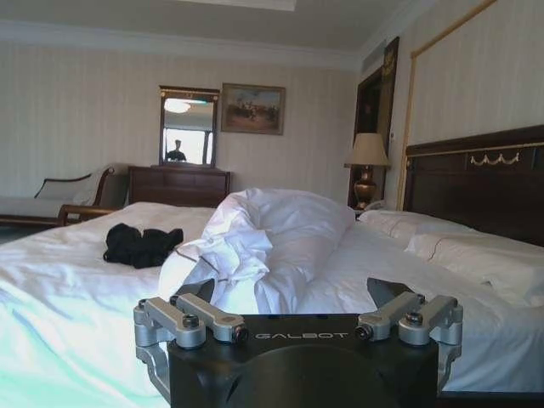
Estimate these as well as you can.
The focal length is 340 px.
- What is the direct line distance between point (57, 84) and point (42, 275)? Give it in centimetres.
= 417
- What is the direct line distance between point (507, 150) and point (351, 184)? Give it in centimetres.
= 270
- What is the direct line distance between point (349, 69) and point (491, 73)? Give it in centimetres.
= 265
